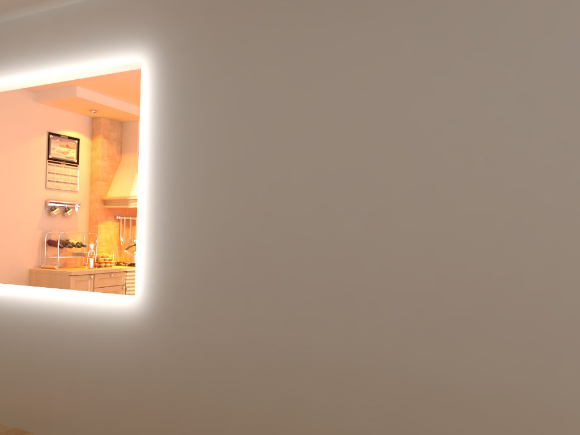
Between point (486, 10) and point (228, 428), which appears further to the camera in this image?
point (228, 428)

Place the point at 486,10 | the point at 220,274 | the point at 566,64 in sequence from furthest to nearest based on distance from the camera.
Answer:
the point at 220,274 → the point at 486,10 → the point at 566,64

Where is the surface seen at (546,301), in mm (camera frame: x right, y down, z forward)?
(991, 322, 1938)

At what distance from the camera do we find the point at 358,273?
2.27m

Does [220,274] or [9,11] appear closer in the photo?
[220,274]

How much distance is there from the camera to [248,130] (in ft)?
8.38

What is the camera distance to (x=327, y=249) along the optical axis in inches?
92.2

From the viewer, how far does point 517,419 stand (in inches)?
77.4

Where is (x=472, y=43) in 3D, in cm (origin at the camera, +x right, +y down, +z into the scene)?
(76, -73, 210)

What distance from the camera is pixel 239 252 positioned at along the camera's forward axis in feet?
8.36

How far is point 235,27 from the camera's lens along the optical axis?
2.62m

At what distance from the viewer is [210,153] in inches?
104

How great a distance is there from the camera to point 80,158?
18.8 feet

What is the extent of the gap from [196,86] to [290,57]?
1.86ft

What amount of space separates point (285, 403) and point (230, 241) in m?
0.84

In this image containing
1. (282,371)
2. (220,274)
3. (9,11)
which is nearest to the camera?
(282,371)

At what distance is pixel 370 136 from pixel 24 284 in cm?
430

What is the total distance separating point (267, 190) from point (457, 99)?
38.4 inches

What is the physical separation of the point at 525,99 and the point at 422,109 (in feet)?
1.33

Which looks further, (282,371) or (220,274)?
(220,274)

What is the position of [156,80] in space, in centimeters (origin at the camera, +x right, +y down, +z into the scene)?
(-75, -77, 283)

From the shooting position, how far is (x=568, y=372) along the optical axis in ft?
6.23

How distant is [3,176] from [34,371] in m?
2.50
